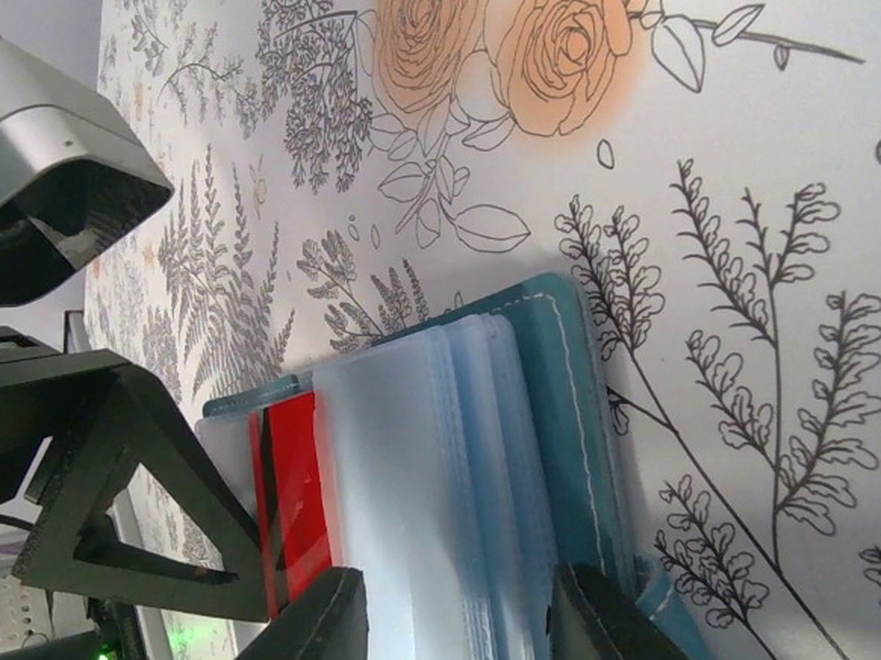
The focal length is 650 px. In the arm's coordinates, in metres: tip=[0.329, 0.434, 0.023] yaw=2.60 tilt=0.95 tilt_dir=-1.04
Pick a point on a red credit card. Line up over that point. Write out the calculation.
Red credit card: pixel (280, 424)
Where the gripper would land: (502, 589)
Gap right in the image ≈ -0.084 m
Gap up in the image ≈ 0.017 m
Image right, in the arm's axes = (cos(yaw), sin(yaw)) = (cos(2.60), sin(2.60)) = (-0.857, 0.516)
Image up, in the arm's axes = (-sin(yaw), cos(yaw)) = (-0.516, -0.857)
Move = gap right × image right + gap up × image up = -0.084 × (-0.857, 0.516) + 0.017 × (-0.516, -0.857) = (0.063, -0.058) m
Goal = tip + move = (0.329, 0.434) + (0.063, -0.058) = (0.392, 0.376) m
Length of the move = √(0.063² + (-0.058)²) = 0.086 m
Lined up before moving (within 0.02 m)? 0.086 ≥ 0.02, so no
